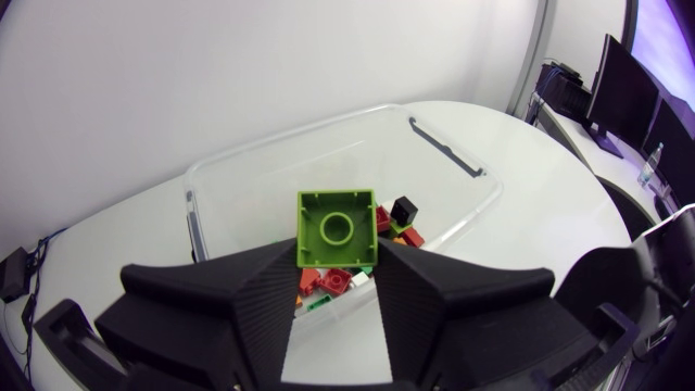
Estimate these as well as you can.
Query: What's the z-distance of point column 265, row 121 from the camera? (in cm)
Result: 52.0
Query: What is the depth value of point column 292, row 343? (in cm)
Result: 25.1
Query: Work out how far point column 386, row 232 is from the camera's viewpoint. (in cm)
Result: 34.6
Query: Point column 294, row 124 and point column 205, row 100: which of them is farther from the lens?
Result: point column 294, row 124
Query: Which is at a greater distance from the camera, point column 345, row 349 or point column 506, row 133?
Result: point column 506, row 133
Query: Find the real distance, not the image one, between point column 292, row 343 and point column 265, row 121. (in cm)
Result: 43.9
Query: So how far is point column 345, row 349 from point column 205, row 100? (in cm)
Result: 47.5
